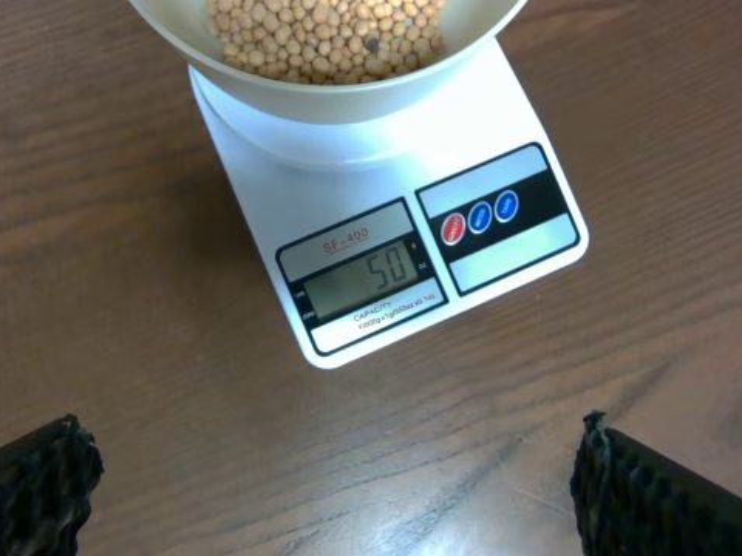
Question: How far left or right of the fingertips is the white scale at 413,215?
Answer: From here, 0.04 metres right.

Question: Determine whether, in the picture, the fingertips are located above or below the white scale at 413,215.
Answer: The fingertips appear below the white scale at 413,215 in the picture.

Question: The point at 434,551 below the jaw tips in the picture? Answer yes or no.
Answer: Yes.

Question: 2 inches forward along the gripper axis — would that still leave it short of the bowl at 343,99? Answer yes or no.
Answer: yes

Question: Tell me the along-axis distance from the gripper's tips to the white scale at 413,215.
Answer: Roughly 0.16 metres ahead of the tips.

